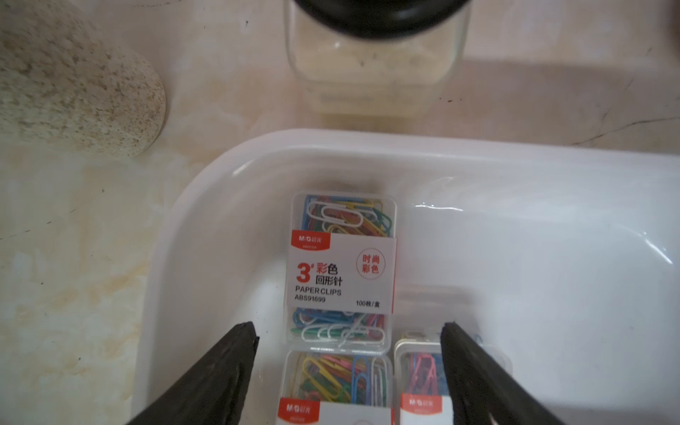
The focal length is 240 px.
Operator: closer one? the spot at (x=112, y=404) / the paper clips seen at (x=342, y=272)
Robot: paper clips seen at (x=342, y=272)
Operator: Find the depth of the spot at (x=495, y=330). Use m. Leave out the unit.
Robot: 0.124
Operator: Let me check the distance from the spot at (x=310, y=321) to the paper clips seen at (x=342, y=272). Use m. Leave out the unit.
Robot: 0.026
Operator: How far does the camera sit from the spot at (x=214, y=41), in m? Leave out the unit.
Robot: 0.135
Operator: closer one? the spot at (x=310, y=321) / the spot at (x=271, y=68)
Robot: spot at (x=310, y=321)
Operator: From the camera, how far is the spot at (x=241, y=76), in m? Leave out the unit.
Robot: 0.134
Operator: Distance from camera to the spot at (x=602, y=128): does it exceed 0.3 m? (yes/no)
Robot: No
